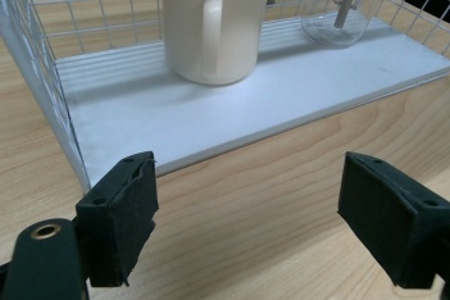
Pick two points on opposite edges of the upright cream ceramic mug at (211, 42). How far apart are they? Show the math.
Actual size ≈ 7.8 cm
Edges: (164, 42), (258, 42)
Size in the image = 258 − 164 = 94 px
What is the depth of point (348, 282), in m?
0.16
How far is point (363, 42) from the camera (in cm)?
32.3
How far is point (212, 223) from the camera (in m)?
0.18
